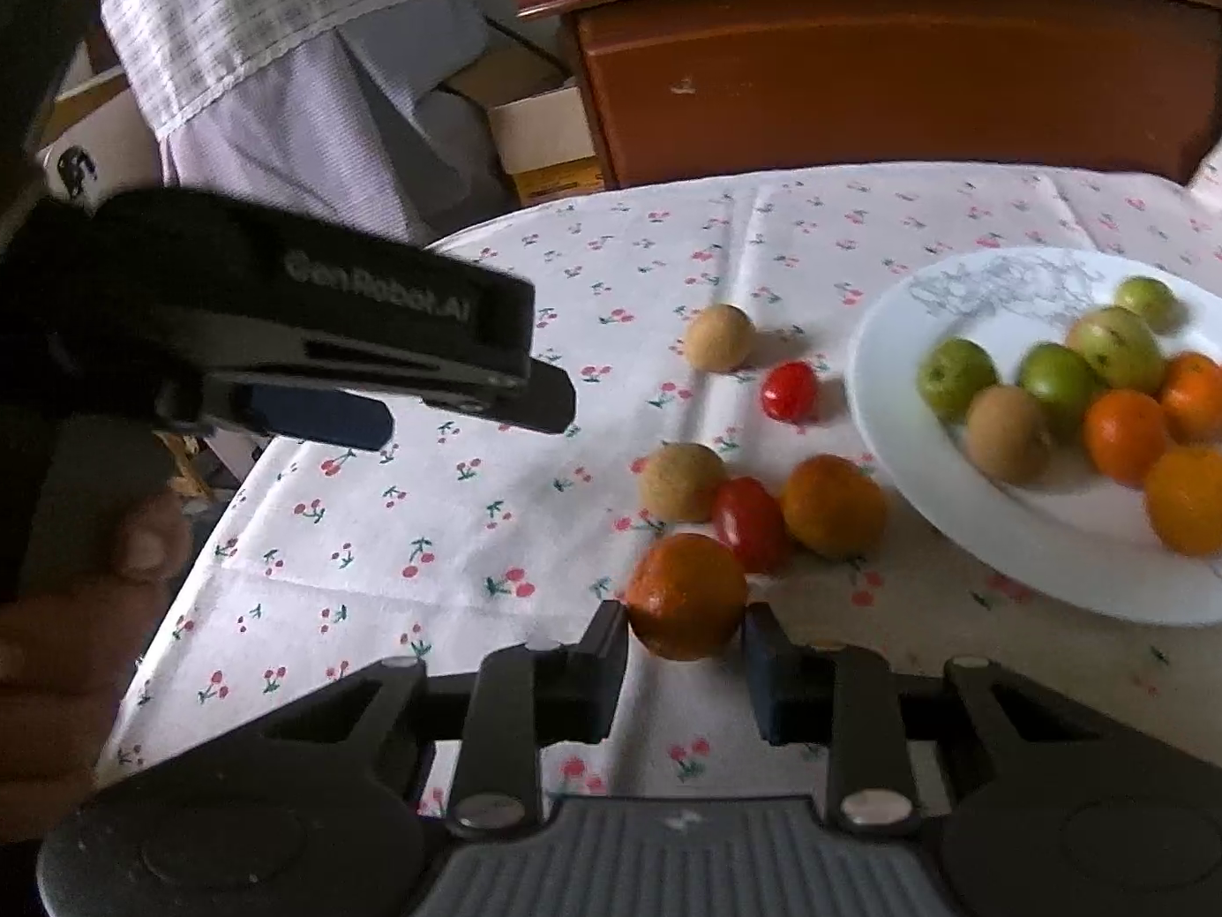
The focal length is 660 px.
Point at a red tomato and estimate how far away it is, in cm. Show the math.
Location: (746, 516)
Edge pixels: (720, 485), (783, 563)
Apparent span = √((783 - 720)² + (563 - 485)²) = 100 px
True span ≈ 3.0 cm
Distance from the camera = focal length · true span / apparent span = 660 · 3.0 / 100 = 19.8 cm
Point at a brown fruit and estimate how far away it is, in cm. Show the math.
Location: (688, 592)
Edge pixels: (658, 655), (715, 541)
Apparent span = √((715 - 658)² + (655 - 541)²) = 127 px
True span ≈ 2.8 cm
Distance from the camera = focal length · true span / apparent span = 660 · 2.8 / 127 = 14.6 cm
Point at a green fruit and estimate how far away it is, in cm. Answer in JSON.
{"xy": [957, 369], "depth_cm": 19.2}
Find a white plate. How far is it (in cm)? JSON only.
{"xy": [1075, 537], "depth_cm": 16.6}
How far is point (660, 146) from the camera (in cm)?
40.4
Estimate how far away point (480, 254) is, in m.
0.404
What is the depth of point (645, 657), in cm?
17.8
